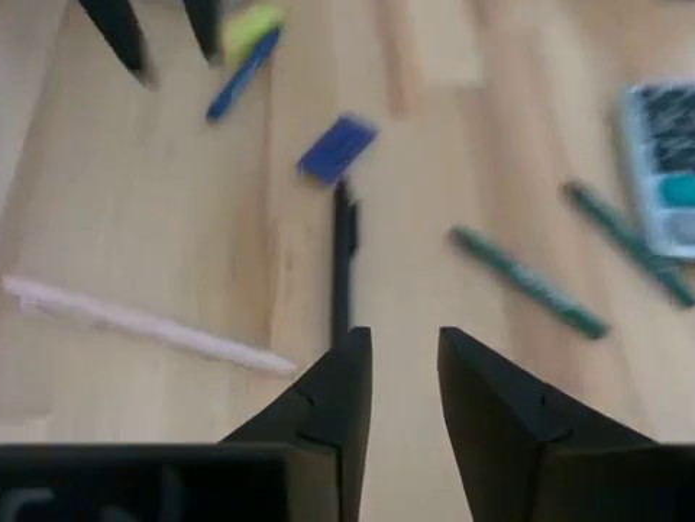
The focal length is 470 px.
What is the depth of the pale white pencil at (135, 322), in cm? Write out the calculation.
Physical size ≈ 14.5 cm
Edges: (3, 287), (293, 364)
Size in pixels = sqrt((293 - 3)^2 + (364 - 287)^2) = 300 px
Distance = focal length * physical size / size in pixels = 470 * 14.5 / 300 = 22.7 cm
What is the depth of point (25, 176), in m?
0.253
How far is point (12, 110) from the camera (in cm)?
27.4
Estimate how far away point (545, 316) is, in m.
0.224
